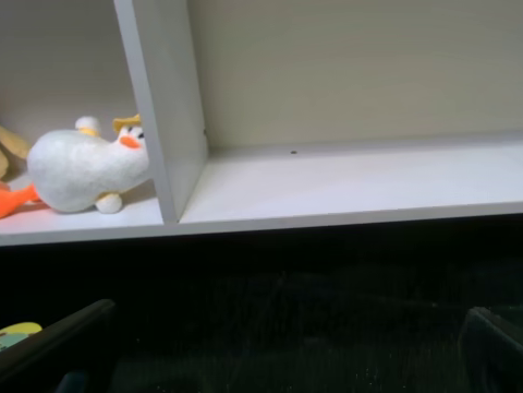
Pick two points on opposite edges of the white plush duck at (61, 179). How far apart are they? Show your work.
Actual size ≈ 7.4 cm
Opposite edges: (58, 131), (63, 211)
Size in pixels = √((63 - 58)² + (211 - 131)²) = 80 px
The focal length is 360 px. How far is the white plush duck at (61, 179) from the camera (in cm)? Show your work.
Distance = focal length · actual size / size in pixels = 360 · 7.4 / 80 = 33.3 cm
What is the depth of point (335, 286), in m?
0.37
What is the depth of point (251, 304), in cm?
35.0
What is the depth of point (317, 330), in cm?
31.6
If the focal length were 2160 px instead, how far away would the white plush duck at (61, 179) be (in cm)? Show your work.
Distance = focal length · actual size / size in pixels = 2160 · 7.4 / 80 = 199.8 cm
